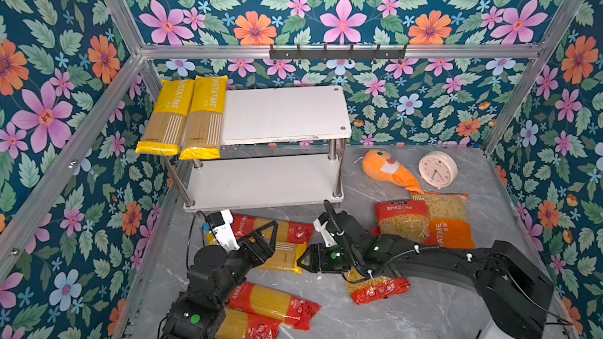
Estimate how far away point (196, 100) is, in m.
0.830
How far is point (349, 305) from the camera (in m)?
0.860
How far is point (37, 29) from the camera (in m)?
0.640
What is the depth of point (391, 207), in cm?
98.7
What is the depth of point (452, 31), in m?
0.917
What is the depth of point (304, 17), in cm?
88.5
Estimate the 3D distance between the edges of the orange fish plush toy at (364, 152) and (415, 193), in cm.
21.9
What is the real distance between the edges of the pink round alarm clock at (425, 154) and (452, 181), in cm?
12.5
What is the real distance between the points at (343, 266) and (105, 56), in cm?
81.5
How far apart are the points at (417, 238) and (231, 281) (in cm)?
55.2
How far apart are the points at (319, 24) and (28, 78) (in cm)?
67.5
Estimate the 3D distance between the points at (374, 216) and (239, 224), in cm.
42.9
